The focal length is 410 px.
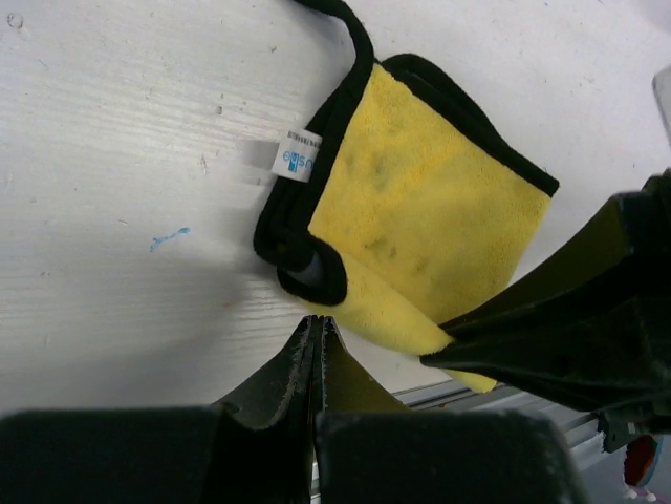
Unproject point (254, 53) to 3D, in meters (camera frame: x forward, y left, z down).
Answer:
(0.166, 0.036, -0.083)

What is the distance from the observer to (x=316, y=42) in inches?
7.09

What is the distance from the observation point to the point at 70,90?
5.26 inches

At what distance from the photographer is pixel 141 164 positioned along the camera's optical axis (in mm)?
147

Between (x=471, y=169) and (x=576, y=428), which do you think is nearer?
(x=471, y=169)

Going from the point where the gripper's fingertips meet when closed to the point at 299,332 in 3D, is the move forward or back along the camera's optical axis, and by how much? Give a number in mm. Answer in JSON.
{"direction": "back", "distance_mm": 22}

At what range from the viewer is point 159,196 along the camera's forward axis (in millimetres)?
151

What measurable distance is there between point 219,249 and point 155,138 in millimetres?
48

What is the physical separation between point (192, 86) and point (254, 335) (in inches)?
4.06

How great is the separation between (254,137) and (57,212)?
7.6 centimetres

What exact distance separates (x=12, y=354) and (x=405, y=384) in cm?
18.0

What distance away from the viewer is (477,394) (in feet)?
0.87

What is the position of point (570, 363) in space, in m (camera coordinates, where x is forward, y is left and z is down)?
(0.135, -0.076, 0.036)

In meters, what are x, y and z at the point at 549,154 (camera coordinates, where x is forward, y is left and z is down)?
(0.287, -0.147, -0.071)

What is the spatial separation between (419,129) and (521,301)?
0.323 feet

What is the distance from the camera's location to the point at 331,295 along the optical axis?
0.16 meters

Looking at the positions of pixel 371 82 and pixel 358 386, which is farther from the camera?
pixel 371 82

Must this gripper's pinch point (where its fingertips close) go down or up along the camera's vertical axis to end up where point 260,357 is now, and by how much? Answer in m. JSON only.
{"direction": "down", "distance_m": 0.021}

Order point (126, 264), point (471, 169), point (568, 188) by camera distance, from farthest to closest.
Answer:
point (568, 188) > point (471, 169) > point (126, 264)

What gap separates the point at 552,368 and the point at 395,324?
0.06 metres

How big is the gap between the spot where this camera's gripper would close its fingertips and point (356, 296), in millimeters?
22

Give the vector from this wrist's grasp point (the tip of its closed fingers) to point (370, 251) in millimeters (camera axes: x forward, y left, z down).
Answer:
(48, -22, -26)

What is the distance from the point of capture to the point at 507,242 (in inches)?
9.54

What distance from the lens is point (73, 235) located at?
0.452ft

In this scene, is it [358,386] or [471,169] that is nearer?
[358,386]

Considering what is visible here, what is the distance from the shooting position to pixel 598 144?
32.3 centimetres

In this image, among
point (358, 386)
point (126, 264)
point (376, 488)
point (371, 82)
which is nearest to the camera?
point (376, 488)
